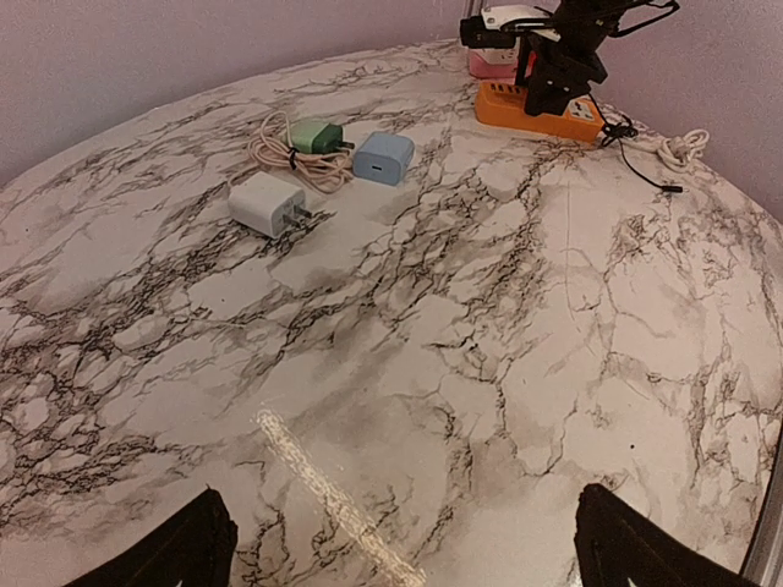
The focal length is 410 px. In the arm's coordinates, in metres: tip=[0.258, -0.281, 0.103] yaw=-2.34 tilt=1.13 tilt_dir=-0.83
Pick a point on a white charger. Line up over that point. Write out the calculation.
White charger: at (264, 202)
Spot straight below the gripper: (378, 551)
Gap right in the picture ≈ -0.087 m
Gap up in the picture ≈ 0.209 m
Picture right, in the arm's axes = (cos(yaw), sin(yaw)) = (cos(-2.34), sin(-2.34)) = (-0.696, -0.718)
Picture up, in the arm's axes = (-sin(yaw), cos(yaw)) = (0.718, -0.696)
Move = gap right × picture right + gap up × picture up = -0.087 × (-0.696, -0.718) + 0.209 × (0.718, -0.696) = (0.211, -0.083) m
Target = tip + move = (0.258, -0.281) + (0.211, -0.083) = (0.469, -0.364) m
Length of the move = √(0.211² + (-0.083)²) = 0.227 m
Lined up to begin with (within 0.02 m)? 0.227 ≥ 0.02, so no
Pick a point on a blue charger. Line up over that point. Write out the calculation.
Blue charger: at (382, 159)
Spot straight below the gripper: (378, 551)
Gap right in the picture ≈ -0.007 m
Gap up in the picture ≈ 0.279 m
Picture right, in the arm's axes = (cos(yaw), sin(yaw)) = (cos(-2.34), sin(-2.34)) = (-0.696, -0.718)
Picture up, in the arm's axes = (-sin(yaw), cos(yaw)) = (0.718, -0.696)
Move = gap right × picture right + gap up × picture up = -0.007 × (-0.696, -0.718) + 0.279 × (0.718, -0.696) = (0.205, -0.189) m
Target = tip + move = (0.258, -0.281) + (0.205, -0.189) = (0.463, -0.470) m
Length of the move = √(0.205² + (-0.189)²) = 0.279 m
Lined up to begin with (within 0.02 m)? 0.279 ≥ 0.02, so no
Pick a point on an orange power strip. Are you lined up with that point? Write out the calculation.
Orange power strip: at (498, 100)
Spot straight below the gripper: (378, 551)
Gap right in the picture ≈ 0.120 m
Gap up in the picture ≈ 0.427 m
Picture right, in the arm's axes = (cos(yaw), sin(yaw)) = (cos(-2.34), sin(-2.34)) = (-0.696, -0.718)
Picture up, in the arm's axes = (-sin(yaw), cos(yaw)) = (0.718, -0.696)
Move = gap right × picture right + gap up × picture up = 0.120 × (-0.696, -0.718) + 0.427 × (0.718, -0.696) = (0.223, -0.383) m
Target = tip + move = (0.258, -0.281) + (0.223, -0.383) = (0.481, -0.664) m
Length of the move = √(0.223² + (-0.383)²) = 0.443 m
Lined up (within 0.02 m)? 0.443 ≥ 0.02, so no
